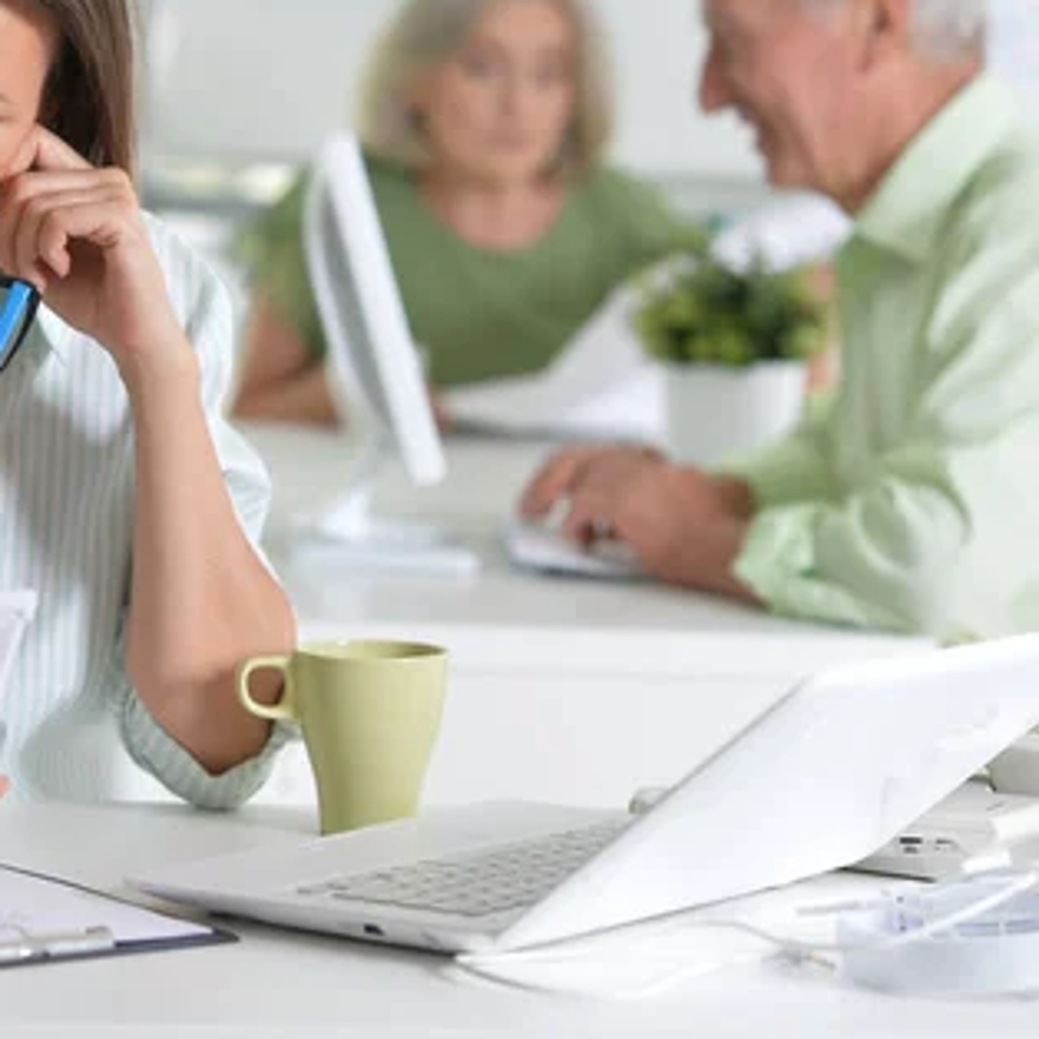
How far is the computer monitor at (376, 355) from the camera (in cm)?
367.5
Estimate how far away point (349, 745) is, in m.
2.574
